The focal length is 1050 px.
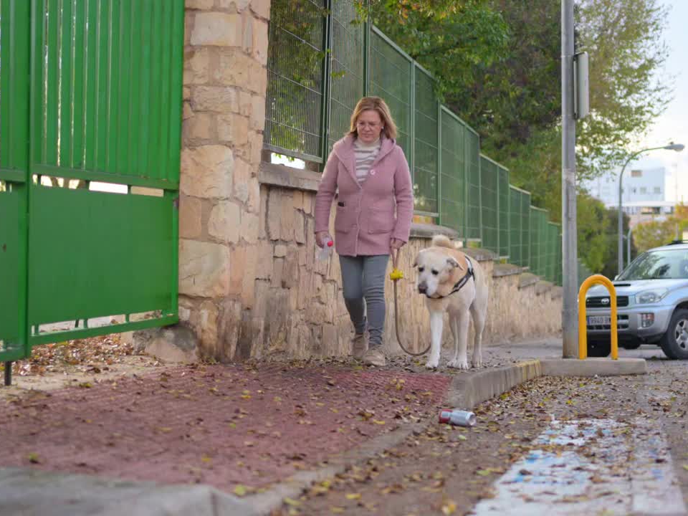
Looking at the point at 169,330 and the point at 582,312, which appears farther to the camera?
the point at 582,312

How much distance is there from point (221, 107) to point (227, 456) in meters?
3.70

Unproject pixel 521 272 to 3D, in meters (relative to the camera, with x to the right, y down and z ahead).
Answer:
(4.04, 0.33, 23.92)

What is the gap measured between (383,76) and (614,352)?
4447 mm

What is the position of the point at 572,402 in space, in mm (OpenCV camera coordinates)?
(1916, 1209, 8789)

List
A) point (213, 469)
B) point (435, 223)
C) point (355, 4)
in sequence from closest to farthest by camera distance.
point (213, 469) → point (355, 4) → point (435, 223)

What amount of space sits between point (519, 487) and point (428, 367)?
159 inches

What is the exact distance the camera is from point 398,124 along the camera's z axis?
14083 mm

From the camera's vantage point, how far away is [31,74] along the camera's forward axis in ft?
20.3

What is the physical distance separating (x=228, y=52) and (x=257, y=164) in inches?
37.0

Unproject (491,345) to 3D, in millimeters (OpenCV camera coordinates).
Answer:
(2692, 1605, 19223)

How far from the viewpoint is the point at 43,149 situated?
6368 millimetres

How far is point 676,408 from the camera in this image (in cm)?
821

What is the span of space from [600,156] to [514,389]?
23479 millimetres

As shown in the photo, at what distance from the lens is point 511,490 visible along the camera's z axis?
16.1 ft

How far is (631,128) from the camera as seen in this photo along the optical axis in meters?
31.5

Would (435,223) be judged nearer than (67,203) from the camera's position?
No

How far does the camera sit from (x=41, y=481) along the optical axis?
4008mm

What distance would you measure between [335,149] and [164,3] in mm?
1884

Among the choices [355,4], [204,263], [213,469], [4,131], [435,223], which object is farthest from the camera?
[435,223]

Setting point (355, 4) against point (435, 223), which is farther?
point (435, 223)

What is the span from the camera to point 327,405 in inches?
258

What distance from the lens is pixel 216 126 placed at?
25.9ft
